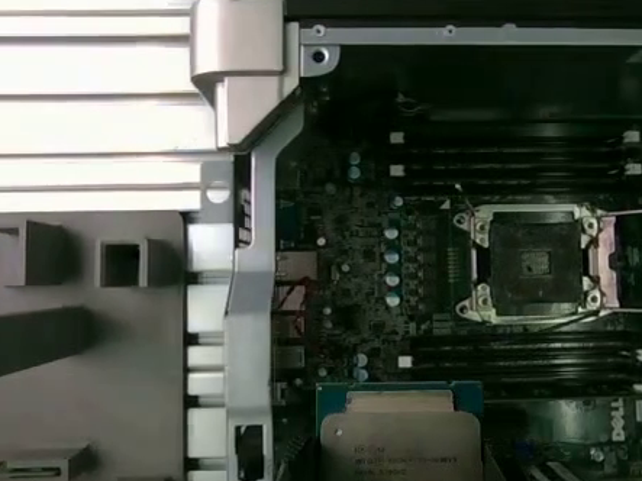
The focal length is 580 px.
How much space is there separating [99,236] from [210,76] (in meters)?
0.20

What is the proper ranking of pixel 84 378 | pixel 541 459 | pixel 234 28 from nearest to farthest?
pixel 234 28 → pixel 541 459 → pixel 84 378

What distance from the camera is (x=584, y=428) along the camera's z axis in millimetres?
348

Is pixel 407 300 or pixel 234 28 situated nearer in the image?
pixel 234 28

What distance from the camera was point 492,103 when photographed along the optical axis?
31.8cm

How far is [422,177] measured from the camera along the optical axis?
0.36 metres

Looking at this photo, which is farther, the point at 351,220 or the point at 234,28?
the point at 351,220

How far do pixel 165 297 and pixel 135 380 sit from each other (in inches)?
2.18

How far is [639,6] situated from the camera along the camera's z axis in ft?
0.69

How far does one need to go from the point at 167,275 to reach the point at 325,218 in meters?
0.11

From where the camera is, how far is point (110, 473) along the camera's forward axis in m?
0.37

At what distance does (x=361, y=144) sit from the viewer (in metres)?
0.36

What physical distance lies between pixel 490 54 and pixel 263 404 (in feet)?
0.53

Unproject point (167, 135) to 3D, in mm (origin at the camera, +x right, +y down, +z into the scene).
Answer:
(-101, -70, 388)

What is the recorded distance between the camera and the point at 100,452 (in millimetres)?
372

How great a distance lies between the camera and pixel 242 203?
0.23 metres

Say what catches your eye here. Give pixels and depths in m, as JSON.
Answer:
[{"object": "cpu", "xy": [400, 480], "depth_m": 0.150}]

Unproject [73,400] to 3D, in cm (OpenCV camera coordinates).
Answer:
(-15.6, 10.1, 37.4)
